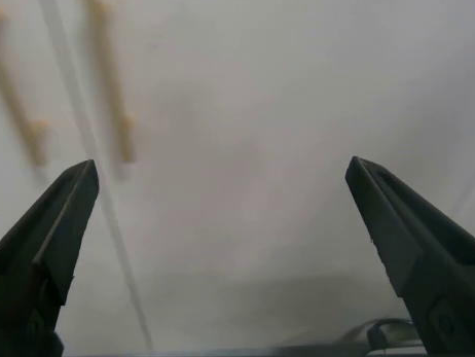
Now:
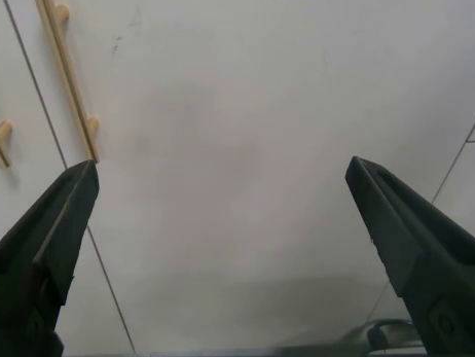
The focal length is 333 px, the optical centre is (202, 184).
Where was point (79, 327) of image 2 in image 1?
[94, 327]
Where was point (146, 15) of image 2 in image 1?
[190, 16]
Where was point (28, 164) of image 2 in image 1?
[58, 163]
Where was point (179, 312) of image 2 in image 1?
[195, 312]
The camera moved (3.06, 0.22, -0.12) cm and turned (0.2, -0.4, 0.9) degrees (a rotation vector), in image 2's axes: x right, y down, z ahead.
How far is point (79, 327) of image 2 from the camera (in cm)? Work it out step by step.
Same point in image 1: (94, 327)
Lens distortion: small
With the camera's turn undone = (94, 327) rotated by (-0.2, 0.4, -0.9) degrees = (99, 330)
Parallax in x = 99 - 79 = 20 px
Pixels from centre = 99 - 202 = -103 px
Depth = (focal length * move right - pixels from centre * move ahead) / parallax = (333 * 3.06 - (-103) * (-0.12)) / 20 = (1018.98 - 12.36) / 20 = 1006.62 / 20 = 50.3 cm
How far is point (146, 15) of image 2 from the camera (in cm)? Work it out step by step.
Same point in image 1: (190, 16)
Lens distortion: small
With the camera's turn undone = (190, 16) rotated by (-0.2, 0.4, -0.9) degrees = (190, 18)
Parallax in x = 190 - 146 = 44 px
Pixels from centre = 190 - 202 = -12 px
Depth = (focal length * move right - pixels from centre * move ahead) / parallax = (333 * 3.06 - (-12) * (-0.12)) / 44 = (1018.98 - 1.44) / 44 = 1017.54 / 44 = 23.1 cm
